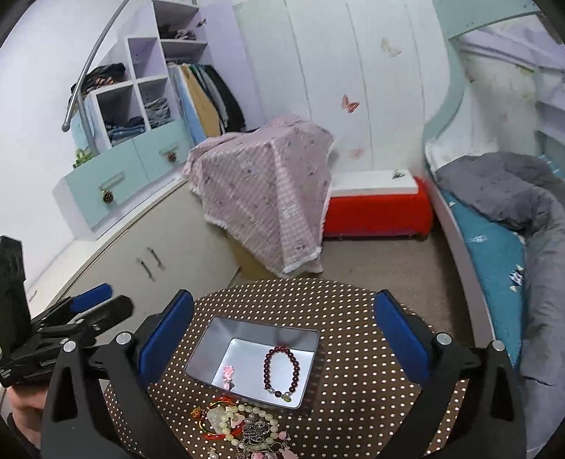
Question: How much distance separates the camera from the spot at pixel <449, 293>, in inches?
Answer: About 36.9 in.

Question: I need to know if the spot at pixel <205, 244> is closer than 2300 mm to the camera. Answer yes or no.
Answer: Yes.

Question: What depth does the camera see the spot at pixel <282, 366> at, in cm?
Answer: About 25.7 cm.

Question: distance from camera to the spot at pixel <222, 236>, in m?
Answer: About 1.272 m.

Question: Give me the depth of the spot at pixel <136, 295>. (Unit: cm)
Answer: About 72.6 cm.

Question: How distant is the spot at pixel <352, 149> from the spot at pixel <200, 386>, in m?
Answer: About 1.559 m.

